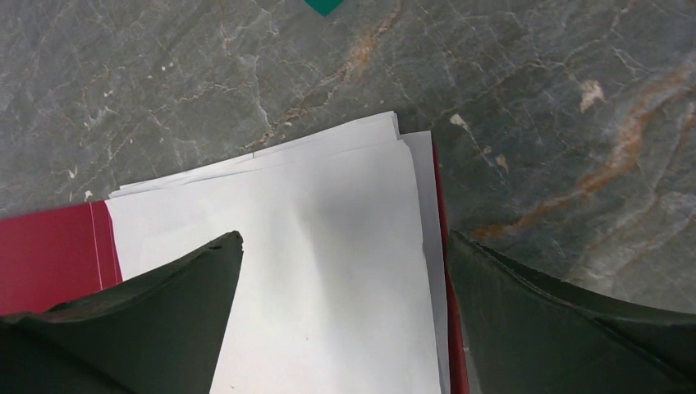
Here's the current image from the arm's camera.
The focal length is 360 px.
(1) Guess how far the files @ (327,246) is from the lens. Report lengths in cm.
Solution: 17.8 cm.
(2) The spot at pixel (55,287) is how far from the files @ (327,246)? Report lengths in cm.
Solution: 25.5 cm.
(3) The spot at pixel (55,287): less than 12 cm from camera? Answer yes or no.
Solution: No.
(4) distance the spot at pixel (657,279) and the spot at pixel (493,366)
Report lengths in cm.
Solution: 7.2 cm.
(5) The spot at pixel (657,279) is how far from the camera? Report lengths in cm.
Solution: 12.4 cm.
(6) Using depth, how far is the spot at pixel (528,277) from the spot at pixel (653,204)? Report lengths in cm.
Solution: 6.9 cm.
